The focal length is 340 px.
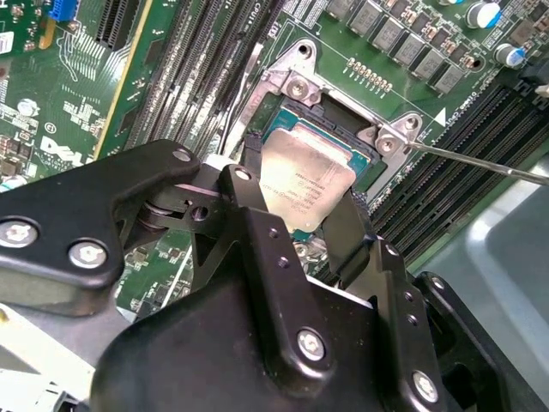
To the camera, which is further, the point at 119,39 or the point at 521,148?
the point at 521,148

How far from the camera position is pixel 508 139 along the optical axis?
5.77 inches

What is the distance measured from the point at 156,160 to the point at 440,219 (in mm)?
142

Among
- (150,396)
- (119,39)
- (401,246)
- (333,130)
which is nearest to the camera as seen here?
(150,396)

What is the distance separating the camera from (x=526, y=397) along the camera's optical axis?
0.082 m

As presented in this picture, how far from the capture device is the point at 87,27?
133 millimetres

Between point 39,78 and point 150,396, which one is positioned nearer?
point 150,396

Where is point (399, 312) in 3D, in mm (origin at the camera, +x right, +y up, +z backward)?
(32, -27, -85)

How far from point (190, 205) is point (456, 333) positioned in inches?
3.43

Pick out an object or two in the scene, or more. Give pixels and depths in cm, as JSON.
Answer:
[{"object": "thin socket lever", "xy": [480, 163], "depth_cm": 11.2}, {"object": "cpu", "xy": [300, 193], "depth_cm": 15.1}, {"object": "open socket", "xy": [345, 119], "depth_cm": 14.9}, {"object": "green motherboard", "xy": [172, 104], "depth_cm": 14.5}]

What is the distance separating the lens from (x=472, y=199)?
166 mm

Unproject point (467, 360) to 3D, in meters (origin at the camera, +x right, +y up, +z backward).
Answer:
(0.054, -0.043, -0.093)

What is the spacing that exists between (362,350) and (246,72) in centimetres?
11.1

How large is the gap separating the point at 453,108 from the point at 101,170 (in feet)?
0.453

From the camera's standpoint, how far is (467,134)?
0.148 meters

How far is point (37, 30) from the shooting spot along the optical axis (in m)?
0.119

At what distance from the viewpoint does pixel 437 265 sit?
0.183 meters

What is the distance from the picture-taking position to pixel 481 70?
13.6cm
